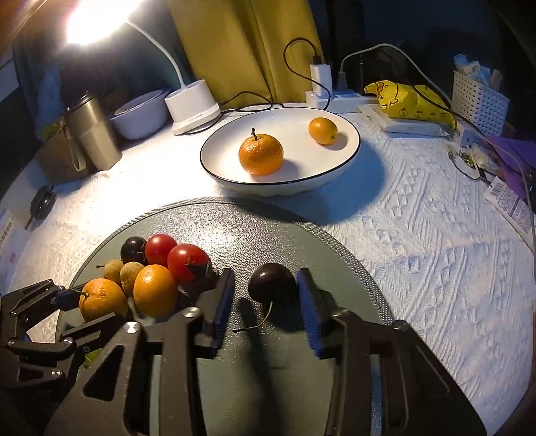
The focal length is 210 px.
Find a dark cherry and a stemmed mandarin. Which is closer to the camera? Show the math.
Dark cherry: at (272, 282), depth: about 11.0 cm
Stemmed mandarin: at (260, 154), depth: about 18.2 cm
Depths: 11.0 < 18.2
Closer: dark cherry
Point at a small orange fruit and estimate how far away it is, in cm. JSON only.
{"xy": [322, 131], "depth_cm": 20.9}
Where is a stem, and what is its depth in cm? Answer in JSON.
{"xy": [260, 324], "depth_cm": 11.4}
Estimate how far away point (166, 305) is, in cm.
11.2
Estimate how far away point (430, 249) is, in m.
0.124
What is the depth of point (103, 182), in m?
0.284
